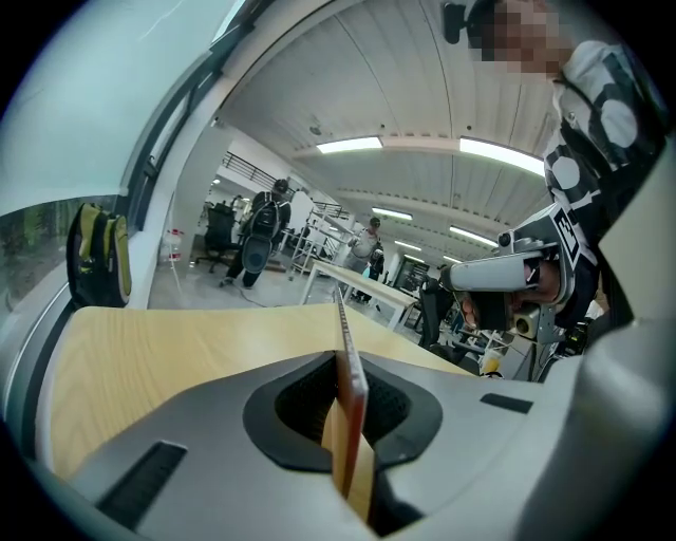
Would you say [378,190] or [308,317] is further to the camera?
[378,190]

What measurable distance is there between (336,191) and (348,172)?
1.195 m

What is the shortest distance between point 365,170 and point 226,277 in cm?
326.8

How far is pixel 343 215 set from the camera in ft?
16.988

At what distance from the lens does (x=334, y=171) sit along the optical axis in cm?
351.2

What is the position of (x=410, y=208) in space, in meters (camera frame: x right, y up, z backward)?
(1.824, 1.627, -3.556)

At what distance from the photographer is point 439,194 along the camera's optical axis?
2.705 meters

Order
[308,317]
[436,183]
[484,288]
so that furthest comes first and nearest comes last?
[436,183], [308,317], [484,288]

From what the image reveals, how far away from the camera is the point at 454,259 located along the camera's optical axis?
4.460 m

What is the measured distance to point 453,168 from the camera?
186.2 cm

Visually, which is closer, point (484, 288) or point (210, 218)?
point (484, 288)

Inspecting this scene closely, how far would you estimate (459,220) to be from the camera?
297.3cm

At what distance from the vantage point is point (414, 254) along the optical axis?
16.497 ft

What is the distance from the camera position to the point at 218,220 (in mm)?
2169

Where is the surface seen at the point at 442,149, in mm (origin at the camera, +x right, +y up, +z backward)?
(1319, 1564, -1469)

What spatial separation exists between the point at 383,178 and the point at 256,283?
10.591 ft

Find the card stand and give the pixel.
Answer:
(349,424)

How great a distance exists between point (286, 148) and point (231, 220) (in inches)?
82.01
